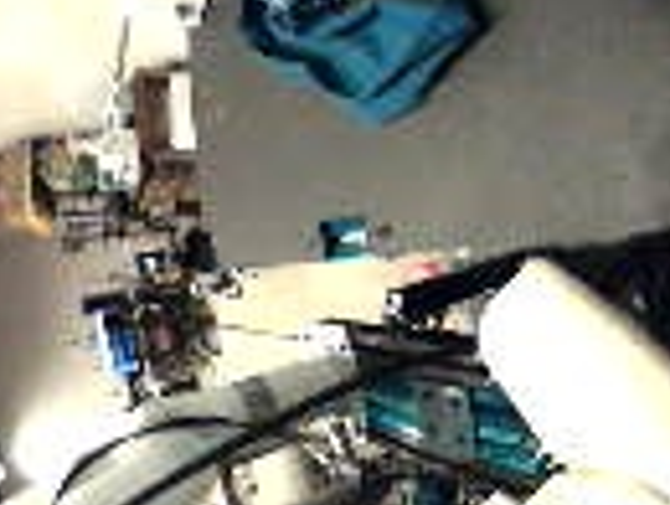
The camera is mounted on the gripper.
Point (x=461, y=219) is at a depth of 288 millimetres.
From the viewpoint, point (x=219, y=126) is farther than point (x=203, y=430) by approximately 303 millimetres.
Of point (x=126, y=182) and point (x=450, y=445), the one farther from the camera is point (x=126, y=182).
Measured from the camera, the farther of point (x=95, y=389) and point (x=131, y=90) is point (x=95, y=389).
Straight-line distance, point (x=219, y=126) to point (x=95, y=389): 5193 millimetres.
